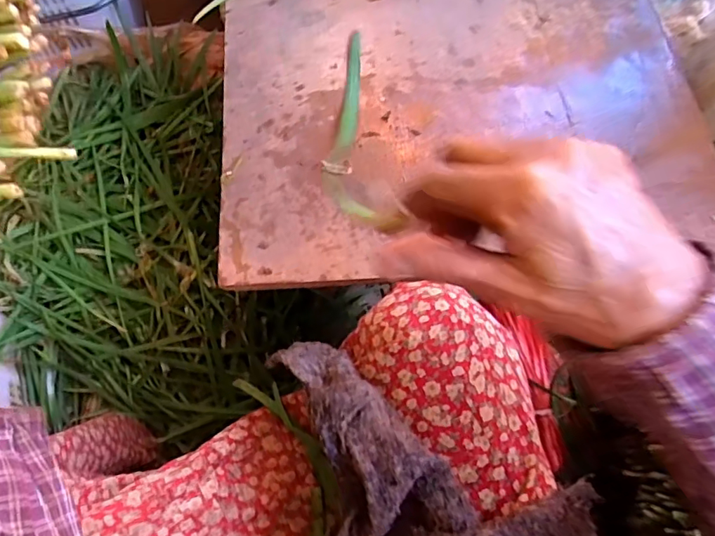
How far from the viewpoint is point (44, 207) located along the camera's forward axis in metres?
0.701

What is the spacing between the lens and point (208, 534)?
0.364m

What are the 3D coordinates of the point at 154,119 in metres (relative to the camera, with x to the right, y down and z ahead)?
(-0.318, -0.232, 0.781)

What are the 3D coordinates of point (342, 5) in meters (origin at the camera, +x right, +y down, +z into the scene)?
(-0.018, -0.278, 0.555)

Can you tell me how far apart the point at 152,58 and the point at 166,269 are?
37.5 cm

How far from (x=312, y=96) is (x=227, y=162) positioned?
0.357 ft

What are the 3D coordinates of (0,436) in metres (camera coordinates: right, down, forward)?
(-0.190, 0.089, 0.255)

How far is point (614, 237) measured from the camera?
0.671ft

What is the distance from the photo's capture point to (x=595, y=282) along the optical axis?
0.664 feet

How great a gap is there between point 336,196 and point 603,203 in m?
0.267

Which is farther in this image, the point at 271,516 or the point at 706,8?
the point at 706,8

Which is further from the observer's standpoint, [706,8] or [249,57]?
[706,8]

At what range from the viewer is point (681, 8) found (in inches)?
29.29

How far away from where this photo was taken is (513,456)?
1.166ft

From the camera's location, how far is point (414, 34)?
54.6 centimetres

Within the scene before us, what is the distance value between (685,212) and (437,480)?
13.67 inches

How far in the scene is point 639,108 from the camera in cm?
53.3

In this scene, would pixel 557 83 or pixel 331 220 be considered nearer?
pixel 331 220

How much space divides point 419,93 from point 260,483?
383 mm

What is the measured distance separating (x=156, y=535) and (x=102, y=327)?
0.410m

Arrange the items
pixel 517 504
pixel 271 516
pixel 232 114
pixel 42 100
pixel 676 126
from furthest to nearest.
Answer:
pixel 676 126 > pixel 232 114 > pixel 271 516 > pixel 517 504 > pixel 42 100

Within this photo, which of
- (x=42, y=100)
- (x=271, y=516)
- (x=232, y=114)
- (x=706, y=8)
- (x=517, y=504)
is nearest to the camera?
(x=42, y=100)

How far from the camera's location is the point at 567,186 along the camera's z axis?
0.207 meters
